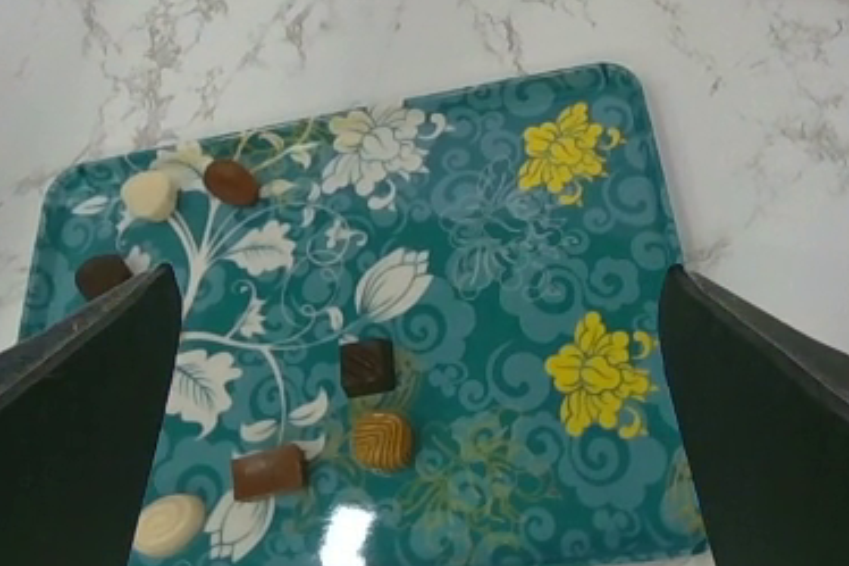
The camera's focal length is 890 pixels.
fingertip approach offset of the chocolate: 14 centimetres
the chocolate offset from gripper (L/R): 3 centimetres to the left
